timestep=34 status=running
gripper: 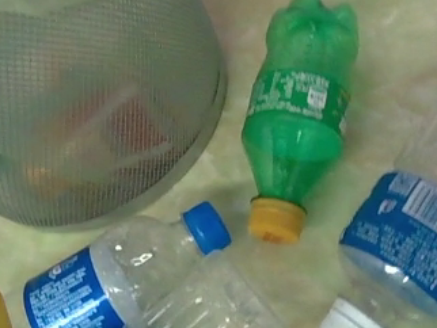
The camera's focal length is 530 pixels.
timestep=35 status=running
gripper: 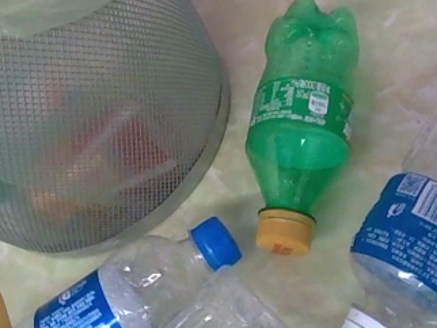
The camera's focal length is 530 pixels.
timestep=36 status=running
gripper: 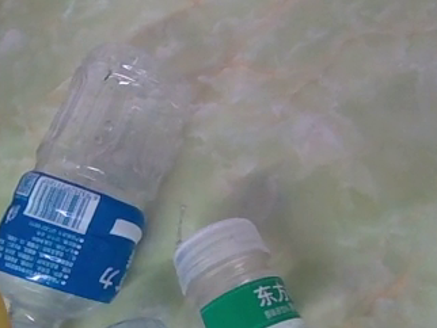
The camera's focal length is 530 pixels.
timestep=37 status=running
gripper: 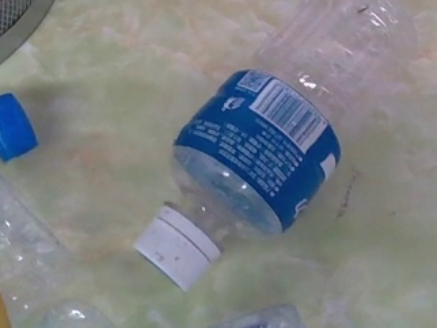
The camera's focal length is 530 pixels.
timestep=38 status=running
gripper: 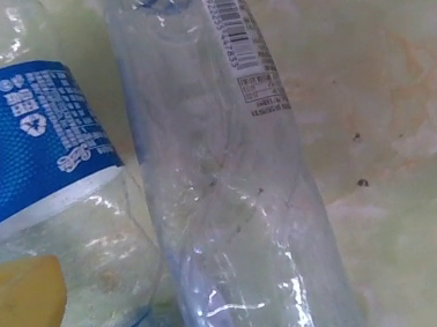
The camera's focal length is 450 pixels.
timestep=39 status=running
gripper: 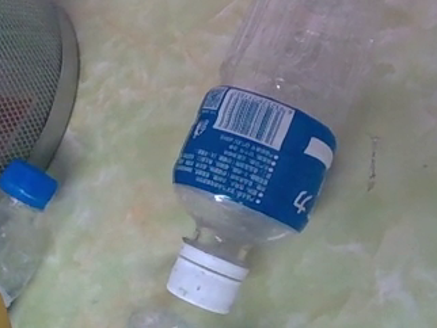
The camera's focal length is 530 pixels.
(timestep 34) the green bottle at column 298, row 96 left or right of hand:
right
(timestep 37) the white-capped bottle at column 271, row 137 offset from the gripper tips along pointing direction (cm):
11.7
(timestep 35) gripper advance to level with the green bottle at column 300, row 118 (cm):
19.3
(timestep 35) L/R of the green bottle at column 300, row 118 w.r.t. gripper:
right
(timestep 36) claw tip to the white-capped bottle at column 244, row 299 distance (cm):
12.0
